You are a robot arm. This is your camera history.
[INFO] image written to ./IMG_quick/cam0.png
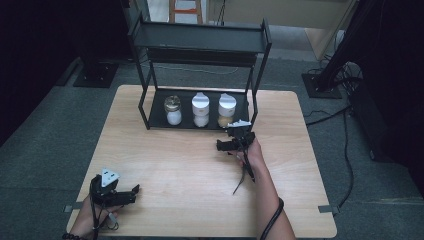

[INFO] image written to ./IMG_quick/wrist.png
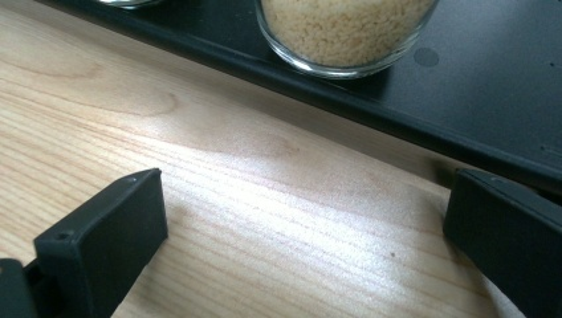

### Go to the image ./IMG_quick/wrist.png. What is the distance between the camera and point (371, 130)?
0.111 m.

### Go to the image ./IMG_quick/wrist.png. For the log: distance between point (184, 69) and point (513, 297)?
0.132 m.

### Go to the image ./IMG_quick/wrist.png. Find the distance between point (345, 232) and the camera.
0.095 m.

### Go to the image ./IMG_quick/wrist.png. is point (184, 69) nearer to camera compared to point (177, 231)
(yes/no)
No.

